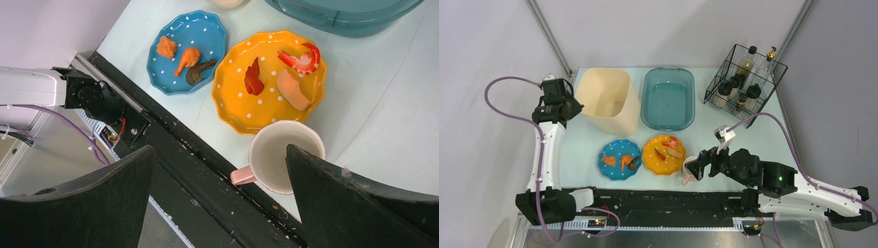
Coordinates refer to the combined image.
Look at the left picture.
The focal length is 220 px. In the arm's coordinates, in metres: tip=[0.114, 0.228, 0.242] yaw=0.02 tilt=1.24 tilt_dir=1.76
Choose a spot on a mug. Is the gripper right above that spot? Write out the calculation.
Mug: pixel (279, 158)
Spot straight below the gripper: (271, 171)
Gap right in the picture ≈ 0.008 m
Gap up in the picture ≈ 0.018 m
Picture right, in the arm's axes = (cos(yaw), sin(yaw)) = (cos(0.02), sin(0.02)) = (1.000, 0.020)
Picture up, in the arm's axes = (-sin(yaw), cos(yaw)) = (-0.020, 1.000)
Move = gap right × picture right + gap up × picture up = 0.008 × (1.000, 0.020) + 0.018 × (-0.020, 1.000) = (0.008, 0.018) m
New position = tip + move = (0.114, 0.228) + (0.008, 0.018) = (0.122, 0.246) m
Length of the move = √(0.008² + 0.018²) = 0.01970 m
Lined up (within 0.02 m)? 0.01970 < 0.02, so yes
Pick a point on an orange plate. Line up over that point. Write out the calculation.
Orange plate: pixel (232, 103)
Spot straight below the gripper: (271, 171)
Gap right in the picture ≈ -0.080 m
Gap up in the picture ≈ 0.133 m
Picture right, in the arm's axes = (cos(yaw), sin(yaw)) = (cos(0.02), sin(0.02)) = (1.000, 0.020)
Picture up, in the arm's axes = (-sin(yaw), cos(yaw)) = (-0.020, 1.000)
Move = gap right × picture right + gap up × picture up = -0.080 × (1.000, 0.020) + 0.133 × (-0.020, 1.000) = (-0.083, 0.131) m
New position = tip + move = (0.114, 0.228) + (-0.083, 0.131) = (0.031, 0.359) m
Length of the move = √((-0.083)² + 0.131²) = 0.155 m
Lined up to begin with (within 0.02 m)? 0.155 ≥ 0.02, so no
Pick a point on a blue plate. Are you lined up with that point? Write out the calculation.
Blue plate: pixel (207, 41)
Spot straight below the gripper: (271, 171)
Gap right in the picture ≈ -0.132 m
Gap up in the picture ≈ 0.281 m
Picture right, in the arm's axes = (cos(yaw), sin(yaw)) = (cos(0.02), sin(0.02)) = (1.000, 0.020)
Picture up, in the arm's axes = (-sin(yaw), cos(yaw)) = (-0.020, 1.000)
Move = gap right × picture right + gap up × picture up = -0.132 × (1.000, 0.020) + 0.281 × (-0.020, 1.000) = (-0.138, 0.278) m
New position = tip + move = (0.114, 0.228) + (-0.138, 0.278) = (-0.024, 0.506) m
Length of the move = √((-0.138)² + 0.278²) = 0.310 m
Lined up (within 0.02 m)? 0.310 ≥ 0.02, so no
